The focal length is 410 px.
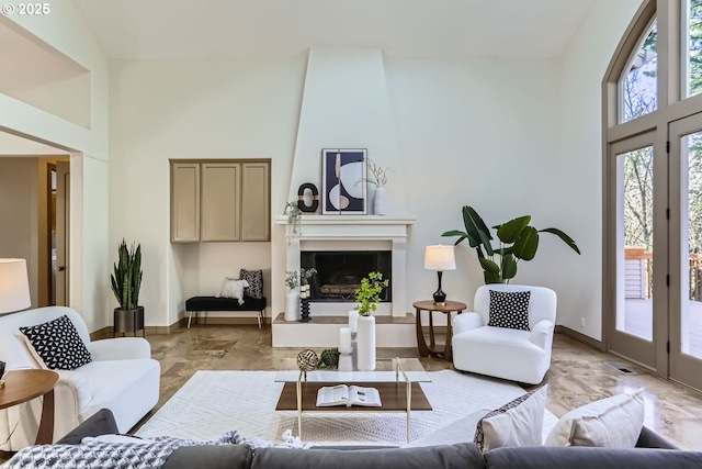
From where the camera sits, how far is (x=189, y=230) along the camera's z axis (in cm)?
608

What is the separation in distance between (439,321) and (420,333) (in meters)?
1.14

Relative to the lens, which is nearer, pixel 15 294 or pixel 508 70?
pixel 15 294

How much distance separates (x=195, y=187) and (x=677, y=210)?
19.2ft

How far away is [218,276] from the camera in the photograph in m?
6.65

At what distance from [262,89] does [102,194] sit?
2720 mm

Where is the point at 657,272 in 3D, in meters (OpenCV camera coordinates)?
(3.09, 0.39, 4.14)

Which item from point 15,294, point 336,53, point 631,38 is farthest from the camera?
point 336,53

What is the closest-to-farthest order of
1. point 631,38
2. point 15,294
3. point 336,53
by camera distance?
point 15,294
point 631,38
point 336,53

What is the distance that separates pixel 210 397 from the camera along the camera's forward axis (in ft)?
11.8

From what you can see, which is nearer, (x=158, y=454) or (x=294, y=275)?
(x=158, y=454)

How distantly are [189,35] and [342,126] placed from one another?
8.03 ft

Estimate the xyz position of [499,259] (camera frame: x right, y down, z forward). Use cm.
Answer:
(214, 36, 591)

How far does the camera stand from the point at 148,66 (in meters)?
5.96

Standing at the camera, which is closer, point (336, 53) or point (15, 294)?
point (15, 294)

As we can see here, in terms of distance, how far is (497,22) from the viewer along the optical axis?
554 cm

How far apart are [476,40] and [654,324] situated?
13.7 feet

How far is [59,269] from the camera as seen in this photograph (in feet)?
20.5

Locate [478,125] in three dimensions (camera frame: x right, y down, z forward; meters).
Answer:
(1.87, -1.59, 6.00)

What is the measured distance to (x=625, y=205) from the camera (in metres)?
4.73

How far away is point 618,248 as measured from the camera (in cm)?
483

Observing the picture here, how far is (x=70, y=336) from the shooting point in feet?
9.95

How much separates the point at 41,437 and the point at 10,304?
77 cm
